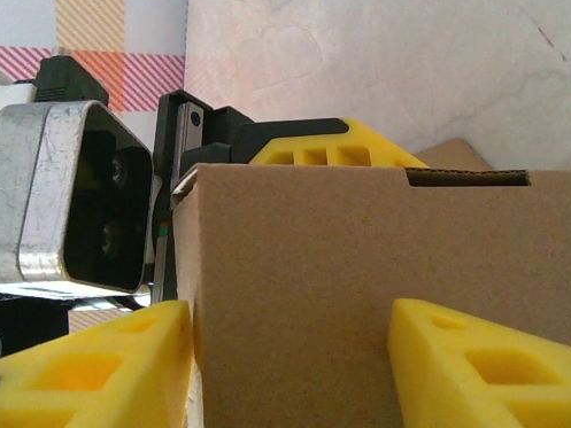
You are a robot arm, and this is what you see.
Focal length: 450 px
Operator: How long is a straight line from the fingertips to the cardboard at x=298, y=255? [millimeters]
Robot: 16 millimeters
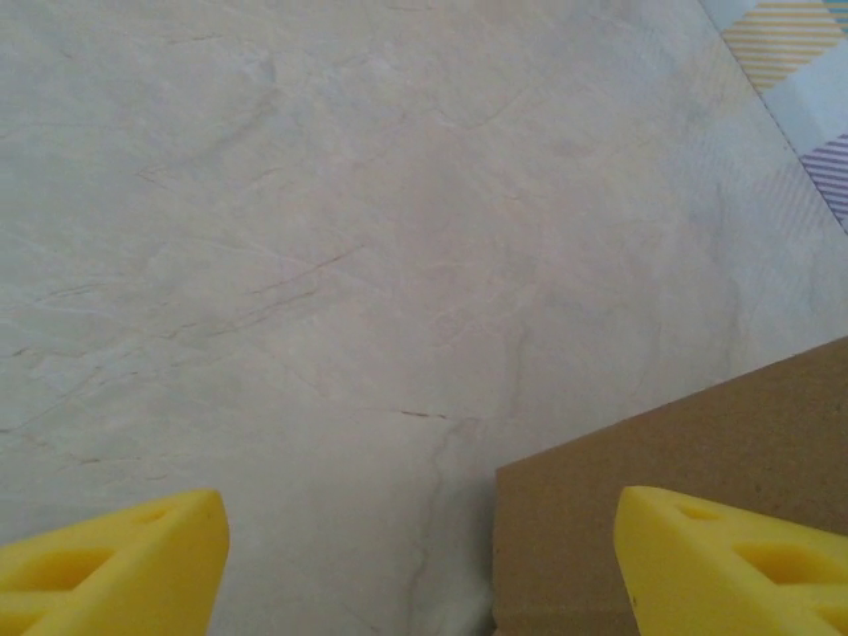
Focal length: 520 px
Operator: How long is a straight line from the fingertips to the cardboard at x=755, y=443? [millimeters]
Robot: 63 millimeters
